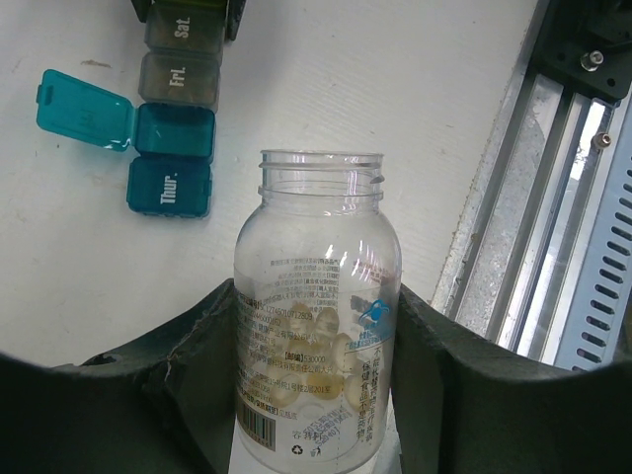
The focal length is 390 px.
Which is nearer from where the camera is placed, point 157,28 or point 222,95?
point 157,28

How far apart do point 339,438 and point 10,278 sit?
190 millimetres

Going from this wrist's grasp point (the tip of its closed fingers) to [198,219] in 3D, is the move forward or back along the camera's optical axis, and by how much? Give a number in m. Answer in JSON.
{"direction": "forward", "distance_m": 0.065}

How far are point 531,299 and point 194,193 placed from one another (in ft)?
0.692

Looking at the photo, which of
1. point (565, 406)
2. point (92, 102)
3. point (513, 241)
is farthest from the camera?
point (513, 241)

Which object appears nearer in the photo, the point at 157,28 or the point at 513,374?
the point at 513,374

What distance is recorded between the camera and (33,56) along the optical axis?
0.698ft

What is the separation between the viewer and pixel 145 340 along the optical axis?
0.285 ft

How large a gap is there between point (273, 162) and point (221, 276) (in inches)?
4.92

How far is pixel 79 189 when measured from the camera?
0.207 m

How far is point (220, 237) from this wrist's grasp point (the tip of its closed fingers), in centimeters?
8.7

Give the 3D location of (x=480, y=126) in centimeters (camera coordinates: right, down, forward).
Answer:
(10.6, -7.4, 24.9)

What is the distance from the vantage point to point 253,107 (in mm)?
228

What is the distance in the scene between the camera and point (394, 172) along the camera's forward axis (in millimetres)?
235

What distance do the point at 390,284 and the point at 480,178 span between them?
171 millimetres

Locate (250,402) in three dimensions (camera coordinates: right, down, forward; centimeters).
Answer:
(-1.9, 4.6, 11.0)

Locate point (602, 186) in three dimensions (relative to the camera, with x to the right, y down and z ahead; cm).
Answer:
(19.3, -3.7, 25.8)

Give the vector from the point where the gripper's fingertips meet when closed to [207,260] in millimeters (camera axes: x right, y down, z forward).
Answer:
(-60, -7, 63)

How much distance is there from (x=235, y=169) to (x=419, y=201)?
0.111 metres

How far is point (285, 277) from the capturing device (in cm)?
9.9

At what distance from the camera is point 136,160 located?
0.636 feet

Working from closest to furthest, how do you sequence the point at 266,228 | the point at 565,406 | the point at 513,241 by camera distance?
the point at 565,406, the point at 266,228, the point at 513,241

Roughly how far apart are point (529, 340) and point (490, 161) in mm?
115

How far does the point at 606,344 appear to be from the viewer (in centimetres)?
24.4

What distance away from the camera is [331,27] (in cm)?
24.2

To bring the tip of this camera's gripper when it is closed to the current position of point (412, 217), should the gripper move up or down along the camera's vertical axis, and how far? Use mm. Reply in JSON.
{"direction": "up", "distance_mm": 32}

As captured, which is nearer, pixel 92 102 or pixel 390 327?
pixel 390 327
